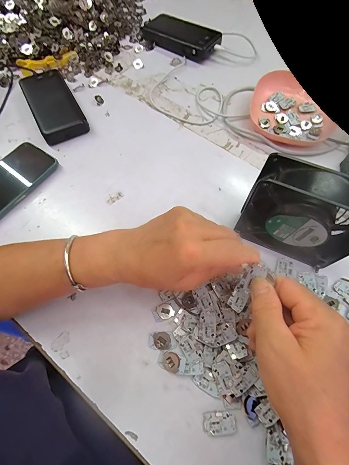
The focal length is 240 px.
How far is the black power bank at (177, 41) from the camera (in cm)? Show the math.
Edges: (143, 25), (214, 49)
Physical size ≈ 15.5 cm
Apparent size = √((214 - 143)² + (49 - 25)²) = 75 px
Depth = focal length × physical size / apparent size = 240 × 15.5 / 75 = 49.6 cm
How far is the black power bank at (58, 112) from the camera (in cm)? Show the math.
Edges: (40, 73), (70, 139)
Physical size ≈ 12.6 cm
Apparent size = √((70 - 40)² + (139 - 73)²) = 72 px
Depth = focal length × physical size / apparent size = 240 × 12.6 / 72 = 42.0 cm
